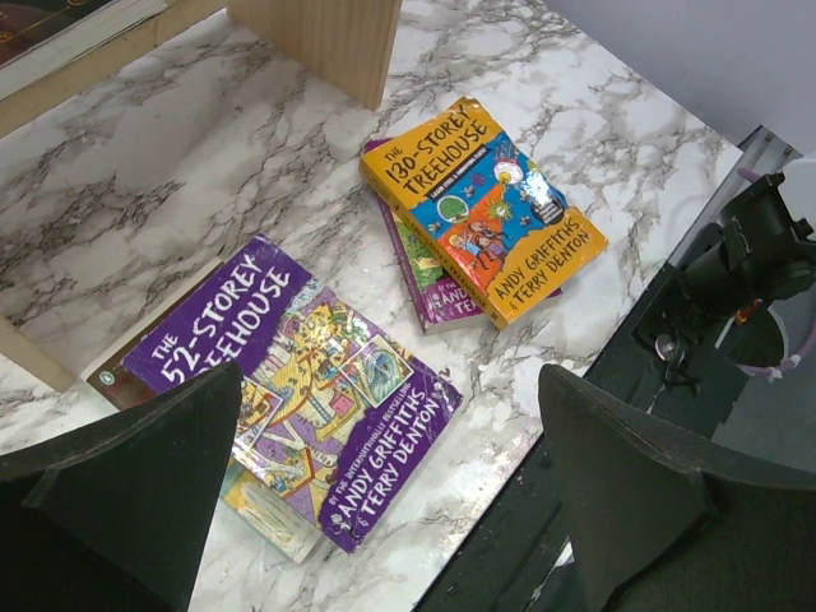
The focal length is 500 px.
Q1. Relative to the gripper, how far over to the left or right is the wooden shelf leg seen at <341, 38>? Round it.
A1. From here, 6cm left.

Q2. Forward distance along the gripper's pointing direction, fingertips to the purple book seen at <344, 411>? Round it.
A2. Estimated 9cm.

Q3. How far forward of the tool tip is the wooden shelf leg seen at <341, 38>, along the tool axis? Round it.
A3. 43cm or so.

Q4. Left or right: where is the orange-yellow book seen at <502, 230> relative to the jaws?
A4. My answer: right.

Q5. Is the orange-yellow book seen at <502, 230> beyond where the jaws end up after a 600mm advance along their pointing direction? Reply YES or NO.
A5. NO

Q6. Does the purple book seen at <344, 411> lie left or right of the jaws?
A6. Left for the purple book seen at <344, 411>.

